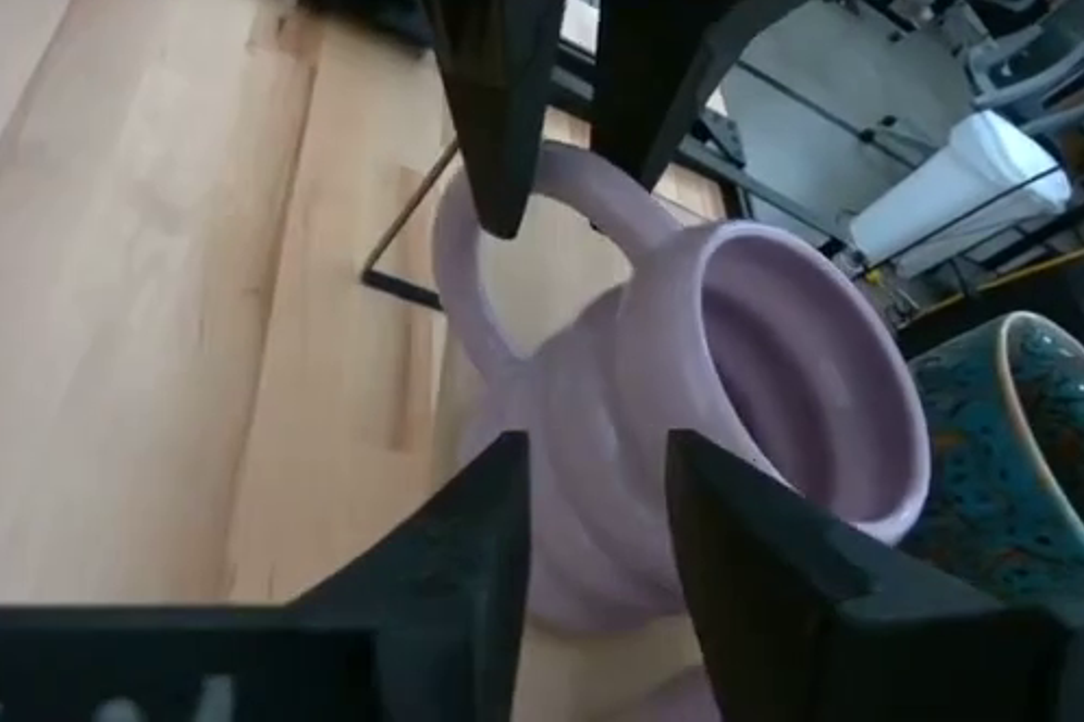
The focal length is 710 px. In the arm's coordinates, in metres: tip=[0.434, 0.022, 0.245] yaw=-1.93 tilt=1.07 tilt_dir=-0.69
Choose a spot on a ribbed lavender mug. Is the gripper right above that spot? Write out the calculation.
Ribbed lavender mug: pixel (734, 349)
Where the gripper would land: (241, 691)
Gap right in the picture ≈ 0.068 m
Gap up in the picture ≈ 0.061 m
Picture right, in the arm's axes = (cos(yaw), sin(yaw)) = (cos(-1.93), sin(-1.93)) = (-0.352, -0.936)
Picture up, in the arm's axes = (-sin(yaw), cos(yaw)) = (0.936, -0.352)
Move = gap right · picture right + gap up · picture up = 0.068 · (-0.352, -0.936) + 0.061 · (0.936, -0.352) = (0.033, -0.085) m
New position = tip + move = (0.434, 0.022) + (0.033, -0.085) = (0.467, -0.063) m
Length of the move = √(0.033² + (-0.085)²) = 0.091 m
Lined up (within 0.02 m)? 0.091 ≥ 0.02, so no
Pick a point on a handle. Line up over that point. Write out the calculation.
Handle: pixel (580, 179)
Where the gripper would land: (241, 691)
Gap right in the picture ≈ 0.009 m
Gap up in the picture ≈ 0.081 m
Picture right, in the arm's axes = (cos(yaw), sin(yaw)) = (cos(-1.93), sin(-1.93)) = (-0.352, -0.936)
Picture up, in the arm's axes = (-sin(yaw), cos(yaw)) = (0.936, -0.352)
Move = gap right · picture right + gap up · picture up = 0.009 · (-0.352, -0.936) + 0.081 · (0.936, -0.352) = (0.073, -0.037) m
New position = tip + move = (0.434, 0.022) + (0.073, -0.037) = (0.507, -0.015) m
Length of the move = √(0.073² + (-0.037)²) = 0.082 m
Lined up already (within 0.02 m)? 0.082 ≥ 0.02, so no
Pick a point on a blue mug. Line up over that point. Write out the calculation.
Blue mug: pixel (1058, 523)
Where the gripper would land: (241, 691)
Gap right in the picture ≈ 0.142 m
Gap up in the picture ≈ 0.017 m
Picture right, in the arm's axes = (cos(yaw), sin(yaw)) = (cos(-1.93), sin(-1.93)) = (-0.352, -0.936)
Picture up, in the arm's axes = (-sin(yaw), cos(yaw)) = (0.936, -0.352)
Move = gap right · picture right + gap up · picture up = 0.142 · (-0.352, -0.936) + 0.017 · (0.936, -0.352) = (-0.034, -0.139) m
New position = tip + move = (0.434, 0.022) + (-0.034, -0.139) = (0.400, -0.117) m
Length of the move = √((-0.034)² + (-0.139)²) = 0.143 m
Lined up already (within 0.02 m)? 0.143 ≥ 0.02, so no
